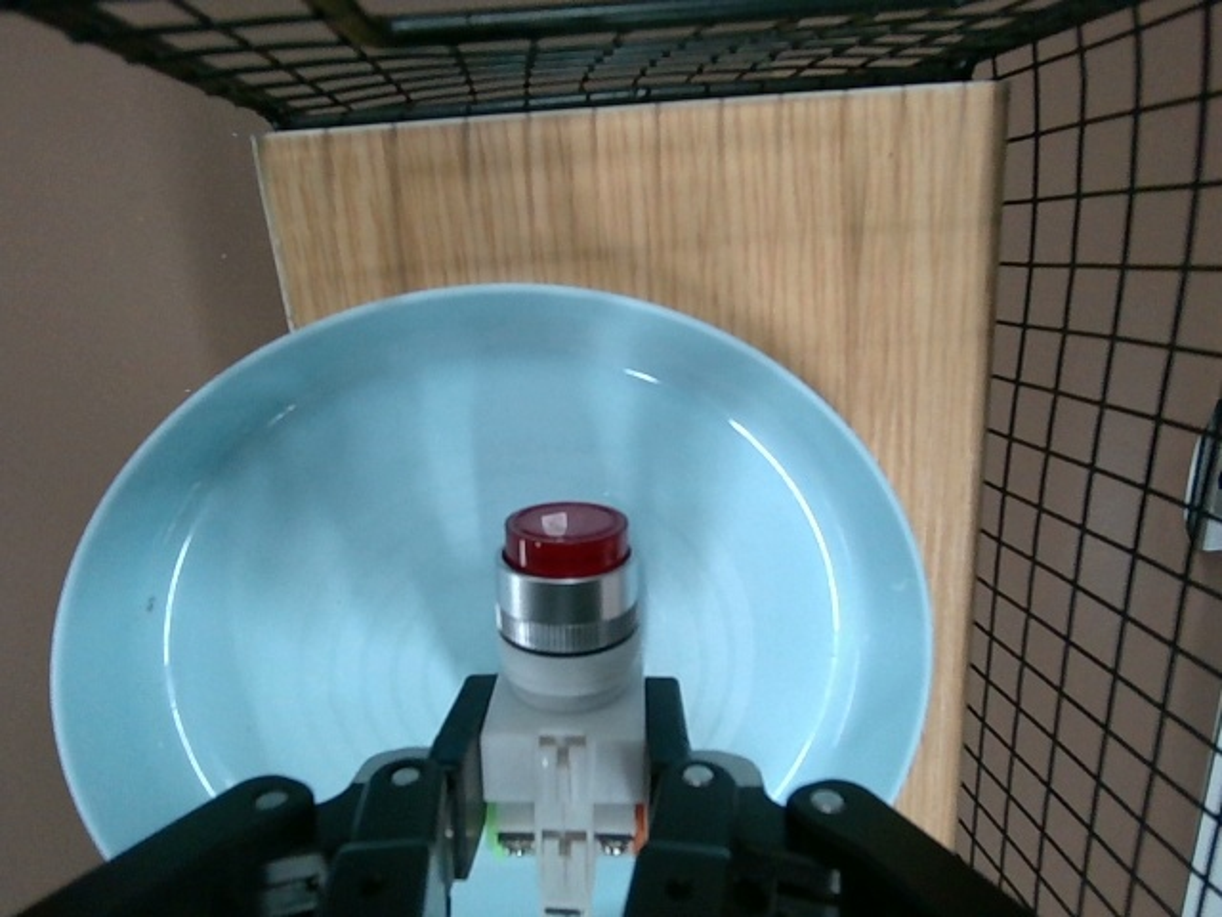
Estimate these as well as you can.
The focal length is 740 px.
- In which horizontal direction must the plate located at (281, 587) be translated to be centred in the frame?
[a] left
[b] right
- b
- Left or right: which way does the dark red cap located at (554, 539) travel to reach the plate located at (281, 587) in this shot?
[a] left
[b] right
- a
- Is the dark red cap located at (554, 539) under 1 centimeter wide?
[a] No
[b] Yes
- a
